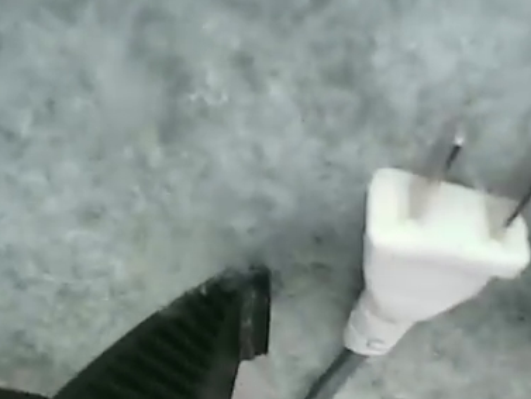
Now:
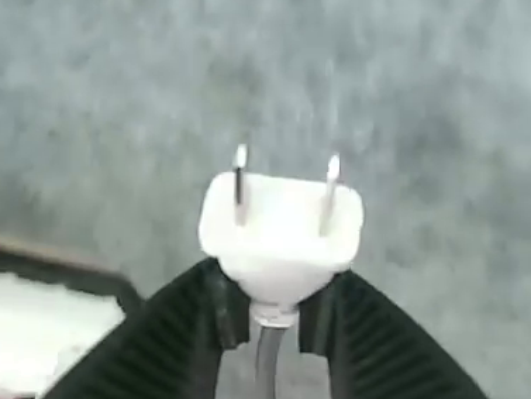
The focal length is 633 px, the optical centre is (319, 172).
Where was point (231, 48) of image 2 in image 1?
[292, 202]
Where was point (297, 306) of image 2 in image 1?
on the gripper
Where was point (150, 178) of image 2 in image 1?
hidden
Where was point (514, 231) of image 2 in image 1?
out of view
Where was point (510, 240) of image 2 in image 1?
out of view
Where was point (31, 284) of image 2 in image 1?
out of view
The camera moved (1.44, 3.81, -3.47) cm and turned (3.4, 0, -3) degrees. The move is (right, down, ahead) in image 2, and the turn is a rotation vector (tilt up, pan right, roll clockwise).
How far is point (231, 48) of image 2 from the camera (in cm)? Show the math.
In image 1: (292, 202)
Lens distortion: small
Corrected for the turn = (292, 202) rotated by (-3.4, 0, 3) degrees = (289, 238)
Disparity in y = 238 - 48 = 190 px
Pixels from centre = 238 - 172 = 66 px
Depth = (focal length × move down - pixels from centre × move ahead) / disparity = (633 × 3.81 - 66 × (-3.47)) / 190 = (2411.73 - (-229.02)) / 190 = 2640.75 / 190 = 13.9 cm
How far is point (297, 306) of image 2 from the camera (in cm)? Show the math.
In image 1: it moves with the camera, so can't triangulate
Depth ≈ 12.6 cm
